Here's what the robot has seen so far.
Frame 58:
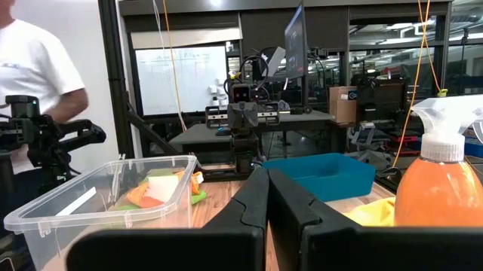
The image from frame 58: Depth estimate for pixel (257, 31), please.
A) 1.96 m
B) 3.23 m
B)
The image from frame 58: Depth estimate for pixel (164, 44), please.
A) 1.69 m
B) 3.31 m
B)
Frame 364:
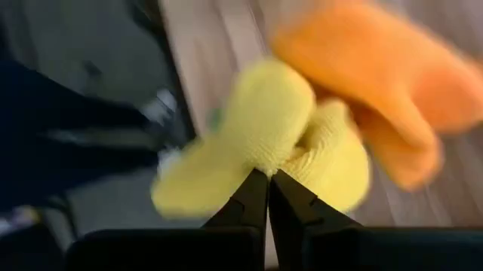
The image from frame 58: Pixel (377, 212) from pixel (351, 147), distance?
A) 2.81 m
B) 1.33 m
A)
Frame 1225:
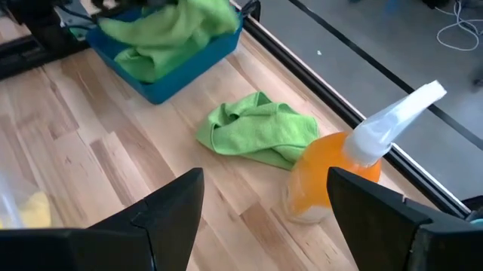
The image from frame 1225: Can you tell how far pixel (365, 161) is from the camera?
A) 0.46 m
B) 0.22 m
B)
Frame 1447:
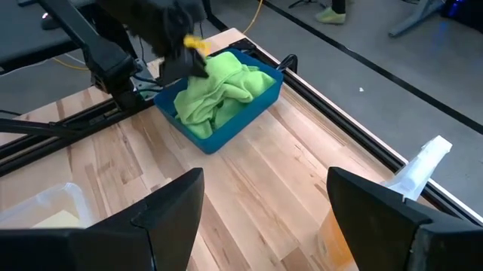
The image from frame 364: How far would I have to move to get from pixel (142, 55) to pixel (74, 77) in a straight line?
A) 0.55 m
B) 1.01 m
A)
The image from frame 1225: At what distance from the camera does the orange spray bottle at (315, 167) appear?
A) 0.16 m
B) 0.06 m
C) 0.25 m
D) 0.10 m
C)
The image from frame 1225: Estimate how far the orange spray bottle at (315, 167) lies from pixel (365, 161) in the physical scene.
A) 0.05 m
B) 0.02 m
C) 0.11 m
A)
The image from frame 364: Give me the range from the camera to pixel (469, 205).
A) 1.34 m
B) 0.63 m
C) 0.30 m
C)
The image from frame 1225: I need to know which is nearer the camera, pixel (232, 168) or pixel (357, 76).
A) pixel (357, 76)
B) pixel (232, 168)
B)
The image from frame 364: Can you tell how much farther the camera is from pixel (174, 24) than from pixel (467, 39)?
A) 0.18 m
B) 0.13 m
B)
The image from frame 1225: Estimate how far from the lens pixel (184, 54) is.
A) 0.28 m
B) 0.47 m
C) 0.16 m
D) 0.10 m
B)
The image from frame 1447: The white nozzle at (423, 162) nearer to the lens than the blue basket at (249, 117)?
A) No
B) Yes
B)
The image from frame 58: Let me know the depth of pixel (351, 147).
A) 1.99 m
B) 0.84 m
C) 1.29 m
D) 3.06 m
D)
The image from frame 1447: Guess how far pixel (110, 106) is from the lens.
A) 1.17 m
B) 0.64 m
B)
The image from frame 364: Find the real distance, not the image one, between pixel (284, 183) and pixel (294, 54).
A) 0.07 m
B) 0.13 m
B)
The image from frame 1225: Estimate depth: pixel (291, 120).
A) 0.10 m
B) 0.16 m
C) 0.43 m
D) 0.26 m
C)
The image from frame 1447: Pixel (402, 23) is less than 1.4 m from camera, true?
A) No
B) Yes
A)
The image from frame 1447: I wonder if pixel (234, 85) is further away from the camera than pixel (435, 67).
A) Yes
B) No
B)
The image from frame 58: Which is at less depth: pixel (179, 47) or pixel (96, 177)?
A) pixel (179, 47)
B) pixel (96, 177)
B)
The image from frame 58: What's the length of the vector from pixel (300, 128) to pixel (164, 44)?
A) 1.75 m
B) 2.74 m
B)
